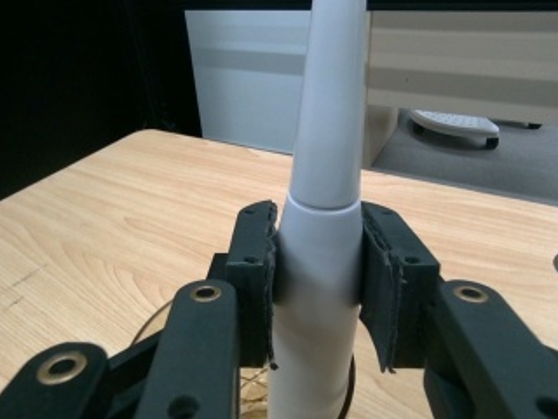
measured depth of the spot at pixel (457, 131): 1.60 m.
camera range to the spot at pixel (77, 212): 0.39 m.
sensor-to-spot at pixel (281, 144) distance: 1.55 m.
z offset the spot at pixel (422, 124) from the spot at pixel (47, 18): 0.59 m.
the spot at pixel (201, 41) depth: 1.49 m.
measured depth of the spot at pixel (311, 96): 0.08 m.
